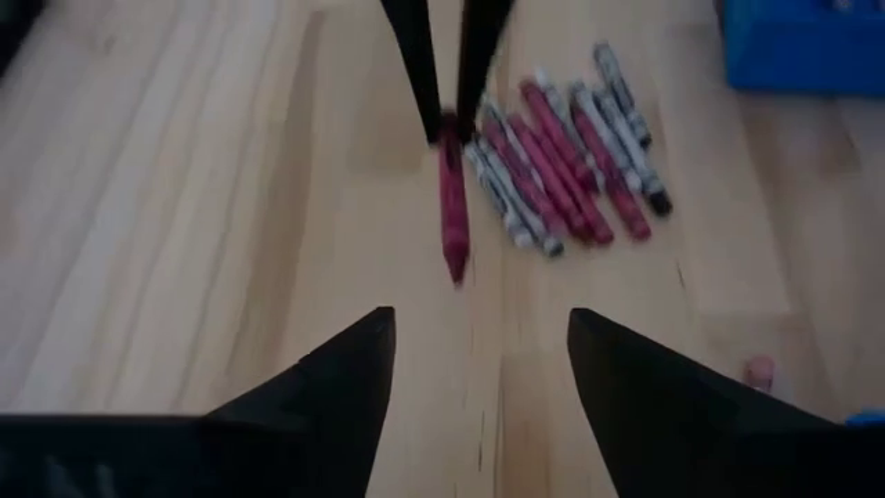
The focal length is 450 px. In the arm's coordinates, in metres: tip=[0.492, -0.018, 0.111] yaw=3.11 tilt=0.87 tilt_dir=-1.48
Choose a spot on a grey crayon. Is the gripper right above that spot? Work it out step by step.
Grey crayon: pixel (490, 181)
Spot straight below the gripper: (502, 410)
Error right in the image ≈ 0.000 m
Error up in the image ≈ 0.117 m
Image right, in the arm's axes = (cos(yaw), sin(yaw)) = (cos(3.11), sin(3.11)) = (-1.000, 0.032)
Image up, in the arm's axes = (-sin(yaw), cos(yaw)) = (-0.032, -1.000)
Move = error right × image right + error up × image up = 0.000 × (-1.000, 0.032) + 0.117 × (-0.032, -1.000) = (-0.004, -0.117) m
New position = tip + move = (0.492, -0.018) + (-0.004, -0.117) = (0.488, -0.135) m
Distance to move = √((-0.004)² + (-0.117)²) = 0.117 m
Lined up (within 0.02 m)? 0.117 ≥ 0.02, so no
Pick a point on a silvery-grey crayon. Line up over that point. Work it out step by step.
Silvery-grey crayon: pixel (603, 54)
Spot straight below the gripper: (502, 410)
Error right in the image ≈ 0.075 m
Error up in the image ≈ 0.202 m
Image right, in the arm's axes = (cos(yaw), sin(yaw)) = (cos(3.11), sin(3.11)) = (-1.000, 0.032)
Image up, in the arm's axes = (-sin(yaw), cos(yaw)) = (-0.032, -1.000)
Move = error right × image right + error up × image up = 0.075 × (-1.000, 0.032) + 0.202 × (-0.032, -1.000) = (-0.081, -0.200) m
New position = tip + move = (0.492, -0.018) + (-0.081, -0.200) = (0.411, -0.218) m
Distance to move = √((-0.081)² + (-0.200)²) = 0.216 m
Already lined up (within 0.02 m)? 0.216 ≥ 0.02, so no
